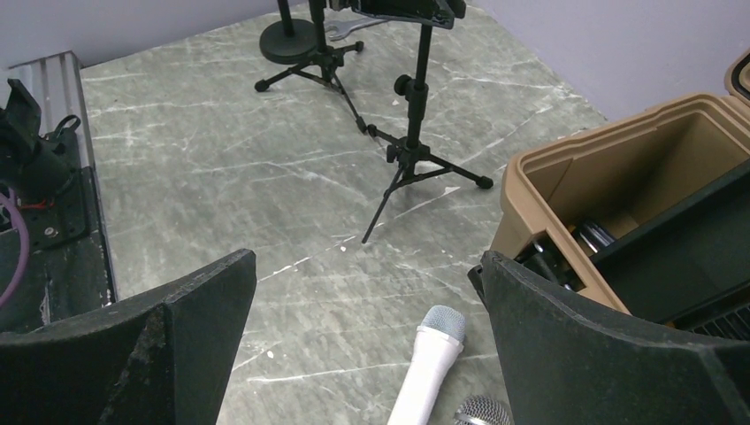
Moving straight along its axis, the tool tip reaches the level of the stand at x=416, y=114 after 25.7 cm.
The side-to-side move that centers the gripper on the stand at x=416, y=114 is 4.1 cm right.
